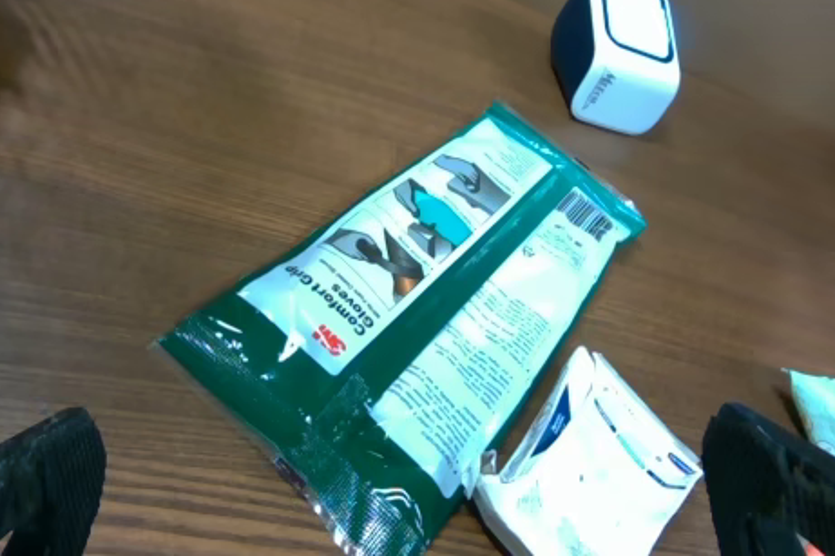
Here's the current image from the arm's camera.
remaining fingertip advance to the packet located at (372, 348)	5.9 in
left or right from the gripper to the packet located at (372, 348)	Left
